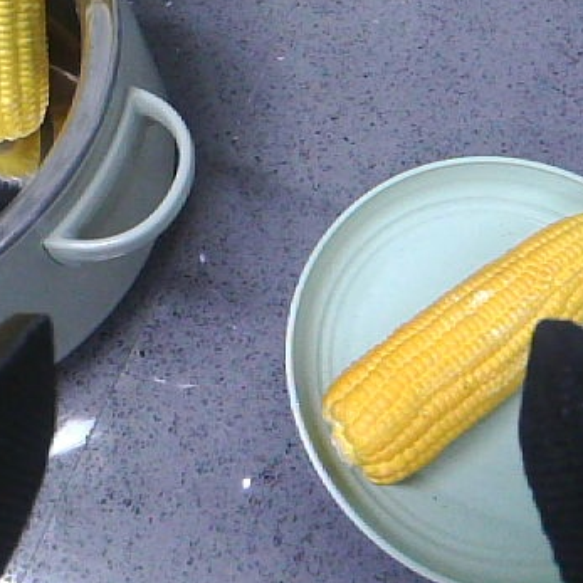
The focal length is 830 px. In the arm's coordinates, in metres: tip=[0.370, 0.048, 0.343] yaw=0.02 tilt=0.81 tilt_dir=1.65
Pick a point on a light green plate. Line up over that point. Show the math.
Light green plate: pixel (457, 523)
Where the gripper would land: (319, 505)
Error right in the picture ≈ 0.059 m
Error up in the picture ≈ -0.006 m
Picture right, in the arm's axes = (cos(yaw), sin(yaw)) = (cos(0.02), sin(0.02)) = (1.000, 0.020)
Picture up, in the arm's axes = (-sin(yaw), cos(yaw)) = (-0.020, 1.000)
Move = error right × picture right + error up × picture up = 0.059 × (1.000, 0.020) + (-0.006) × (-0.020, 1.000) = (0.059, -0.005) m
Goal = tip + move = (0.370, 0.048) + (0.059, -0.005) = (0.429, 0.043) m
Length of the move = √(0.059² + (-0.005)²) = 0.059 m
Lined up before the move (within 0.02 m)? 0.059 ≥ 0.02, so no
